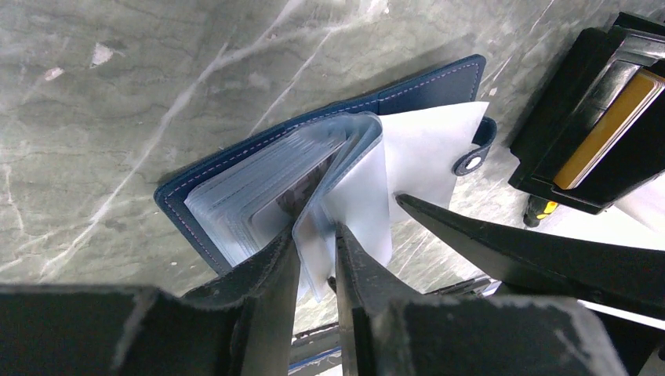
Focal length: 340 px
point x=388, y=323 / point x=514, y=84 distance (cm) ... 23
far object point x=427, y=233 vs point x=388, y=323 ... point x=427, y=233
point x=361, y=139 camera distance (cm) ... 14
